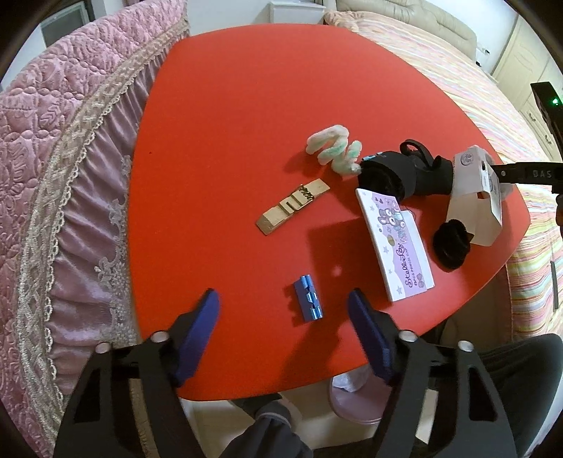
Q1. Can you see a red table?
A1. yes

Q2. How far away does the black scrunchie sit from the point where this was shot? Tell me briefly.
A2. The black scrunchie sits about 13.0 centimetres away.

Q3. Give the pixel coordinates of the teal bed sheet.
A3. I can't answer that: there isn't a teal bed sheet in the photo.

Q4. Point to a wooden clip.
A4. column 291, row 205

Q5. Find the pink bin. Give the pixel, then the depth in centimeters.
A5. column 355, row 398, 43.0 centimetres

